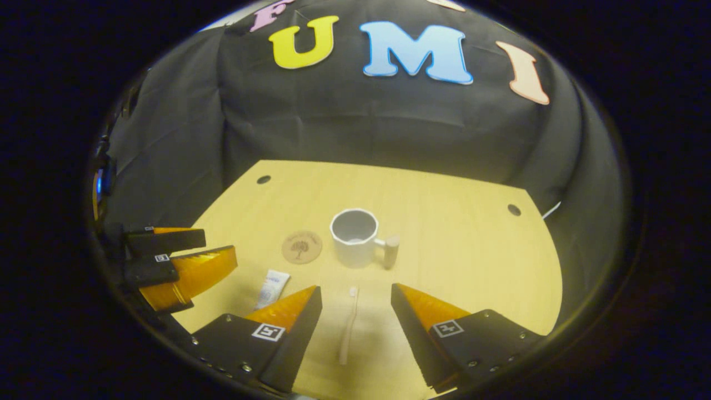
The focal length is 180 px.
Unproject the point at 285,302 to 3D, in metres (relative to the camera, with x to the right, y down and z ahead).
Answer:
(-0.053, 0.082, 0.105)

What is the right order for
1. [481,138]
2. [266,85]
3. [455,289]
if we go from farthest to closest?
[266,85], [481,138], [455,289]

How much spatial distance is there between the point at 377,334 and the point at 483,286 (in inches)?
8.51

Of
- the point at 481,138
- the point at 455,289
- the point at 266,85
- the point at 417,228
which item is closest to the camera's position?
the point at 455,289

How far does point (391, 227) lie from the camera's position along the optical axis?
0.389 m

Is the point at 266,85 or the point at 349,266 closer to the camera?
the point at 349,266

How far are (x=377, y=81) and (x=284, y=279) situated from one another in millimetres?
689

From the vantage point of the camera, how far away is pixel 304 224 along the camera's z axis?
410mm

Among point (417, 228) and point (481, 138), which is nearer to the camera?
point (417, 228)

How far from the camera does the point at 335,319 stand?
0.772 ft

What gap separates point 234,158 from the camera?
35.09 inches

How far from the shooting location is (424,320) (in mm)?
78

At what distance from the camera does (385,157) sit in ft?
2.071

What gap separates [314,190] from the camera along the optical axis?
20.26 inches

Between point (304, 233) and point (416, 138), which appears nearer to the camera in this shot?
point (304, 233)

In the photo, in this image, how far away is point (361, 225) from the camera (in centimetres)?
31.9

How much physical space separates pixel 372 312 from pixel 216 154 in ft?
3.544

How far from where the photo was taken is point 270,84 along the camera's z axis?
54.0cm

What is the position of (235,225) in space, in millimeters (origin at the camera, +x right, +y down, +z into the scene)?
(-328, 65, 401)

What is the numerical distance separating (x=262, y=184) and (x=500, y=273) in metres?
0.732

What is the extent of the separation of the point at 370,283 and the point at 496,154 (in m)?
0.625

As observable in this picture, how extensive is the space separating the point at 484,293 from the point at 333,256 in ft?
1.024

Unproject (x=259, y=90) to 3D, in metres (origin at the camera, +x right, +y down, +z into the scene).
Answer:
(-0.450, -0.598, 0.571)
